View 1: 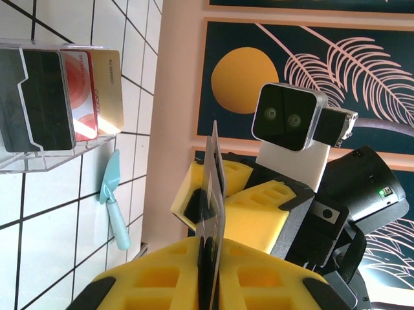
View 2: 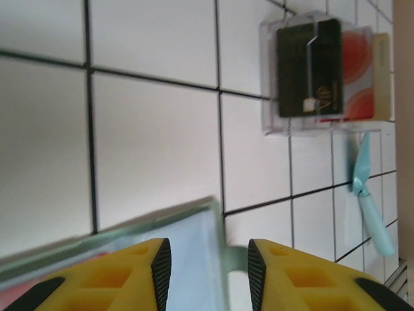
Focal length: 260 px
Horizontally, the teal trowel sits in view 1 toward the left.
